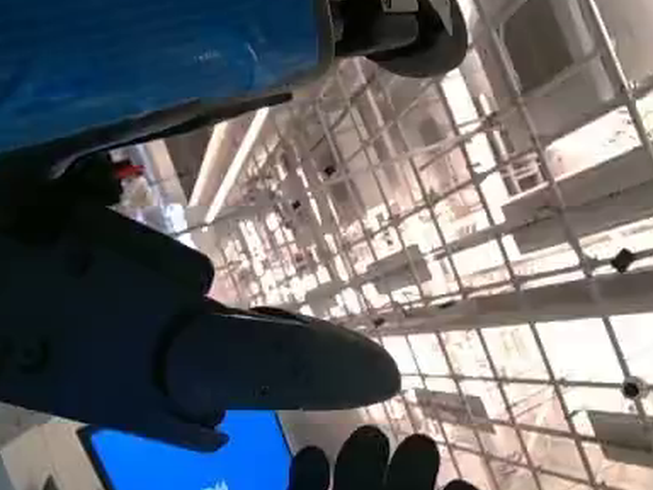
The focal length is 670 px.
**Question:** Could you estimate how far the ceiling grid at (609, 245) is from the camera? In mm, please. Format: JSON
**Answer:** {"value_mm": 3069}

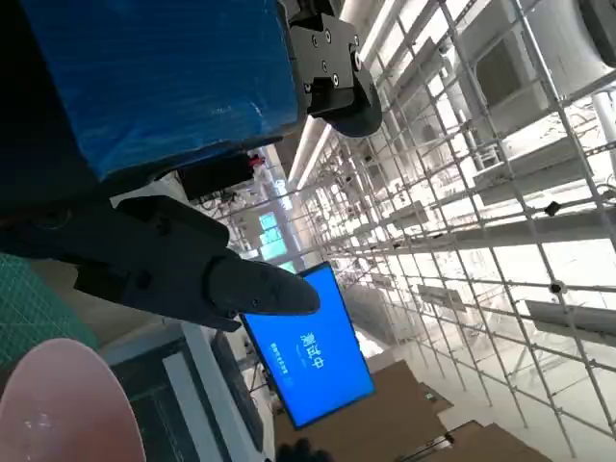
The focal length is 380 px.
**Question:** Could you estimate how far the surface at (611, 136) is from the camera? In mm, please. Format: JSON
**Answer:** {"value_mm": 2220}

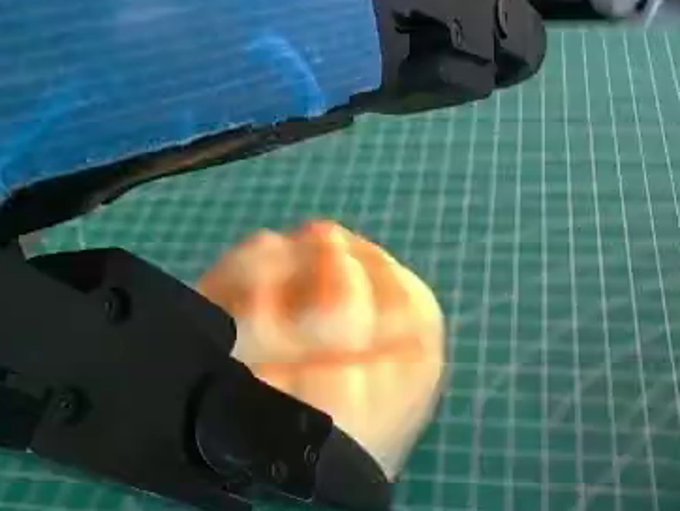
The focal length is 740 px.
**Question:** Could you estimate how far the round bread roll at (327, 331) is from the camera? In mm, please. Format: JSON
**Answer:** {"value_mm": 174}

